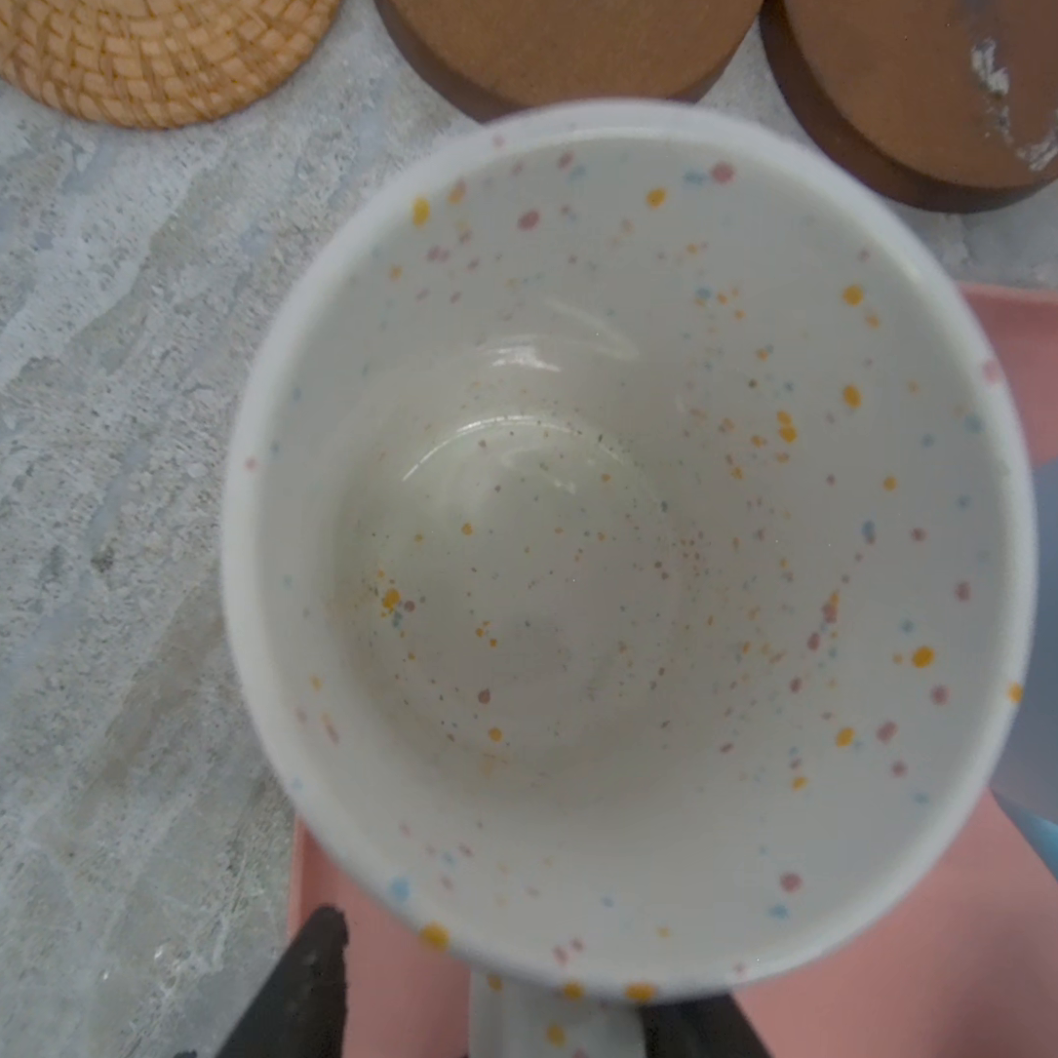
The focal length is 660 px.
- width of the speckled cream mug in scene: 3.4 inches.
- the speckled cream mug range from camera: 6.2 inches.
- d(the tan rattan coaster seen at <127, 45>, the speckled cream mug seen at <627, 504>): 6.3 inches.
